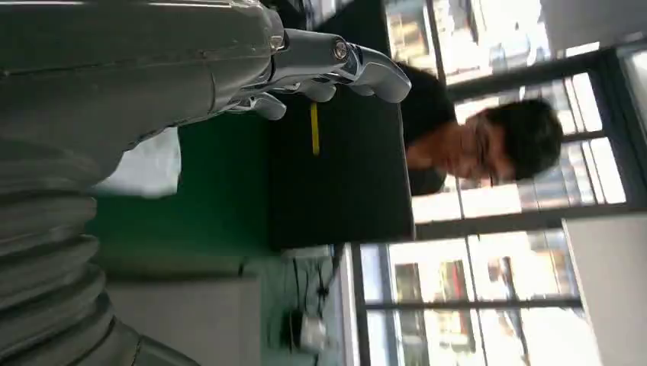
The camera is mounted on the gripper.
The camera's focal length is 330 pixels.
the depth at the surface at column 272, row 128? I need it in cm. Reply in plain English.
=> The camera depth at the surface at column 272, row 128 is 54.5 centimetres.
